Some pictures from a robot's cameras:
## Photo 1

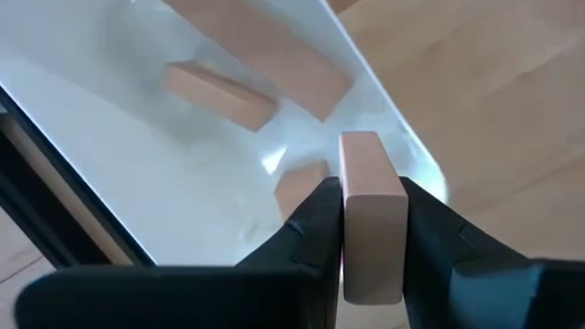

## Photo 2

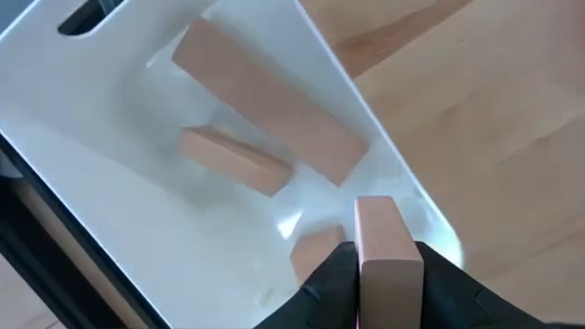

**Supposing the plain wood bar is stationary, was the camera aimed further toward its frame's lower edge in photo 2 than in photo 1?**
no

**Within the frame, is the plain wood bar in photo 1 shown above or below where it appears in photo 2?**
above

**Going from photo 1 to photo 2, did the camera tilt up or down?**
up

